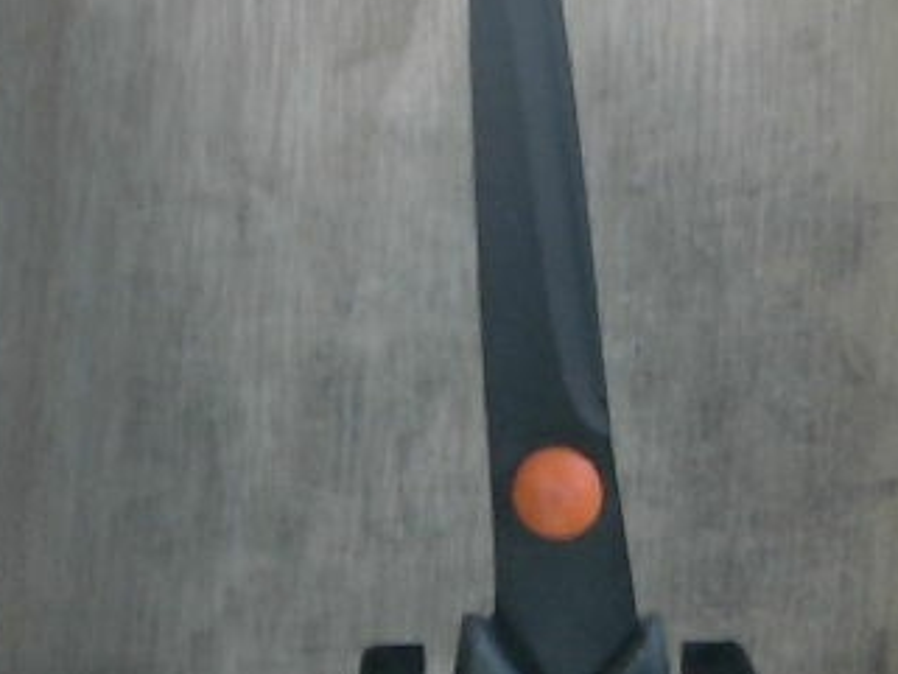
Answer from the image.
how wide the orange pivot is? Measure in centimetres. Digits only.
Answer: 1.0
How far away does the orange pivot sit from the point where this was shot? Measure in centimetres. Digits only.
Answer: 14.6
